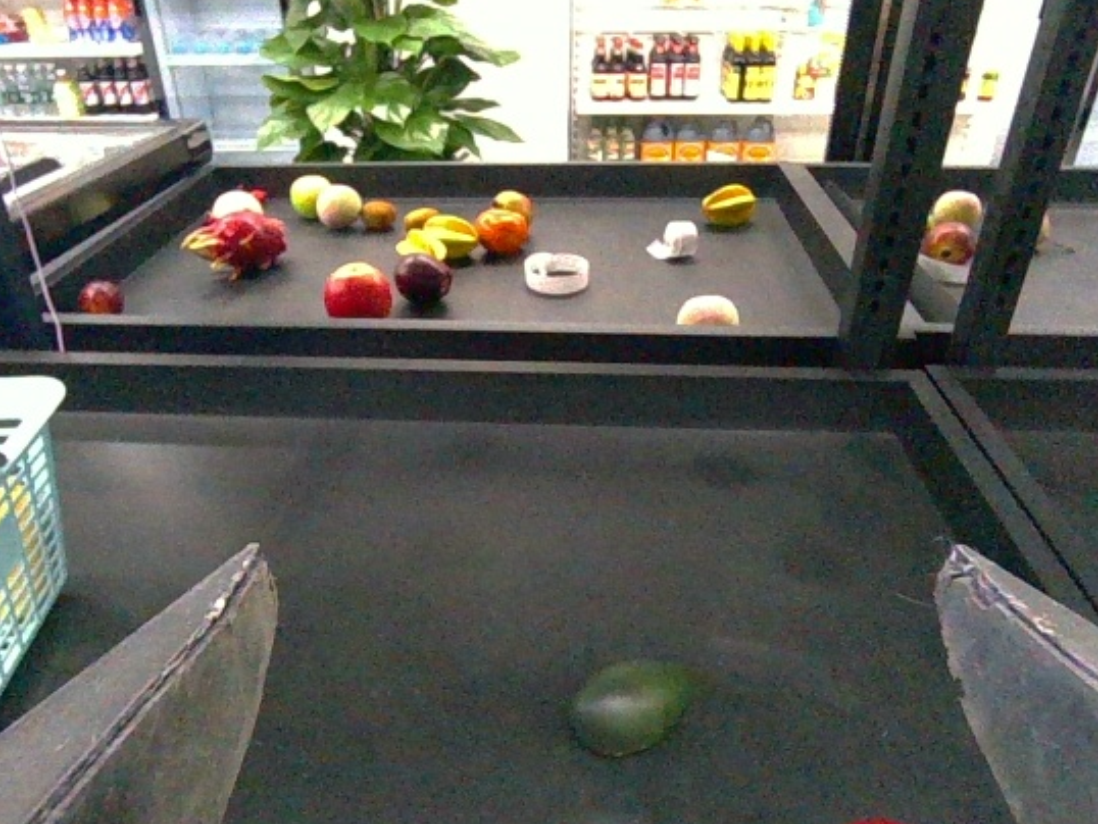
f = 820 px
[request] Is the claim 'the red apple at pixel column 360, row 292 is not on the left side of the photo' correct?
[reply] no
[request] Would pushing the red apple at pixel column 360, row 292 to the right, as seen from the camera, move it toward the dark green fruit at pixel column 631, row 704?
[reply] yes
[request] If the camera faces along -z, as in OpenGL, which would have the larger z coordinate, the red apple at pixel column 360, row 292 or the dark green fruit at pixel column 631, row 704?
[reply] the dark green fruit
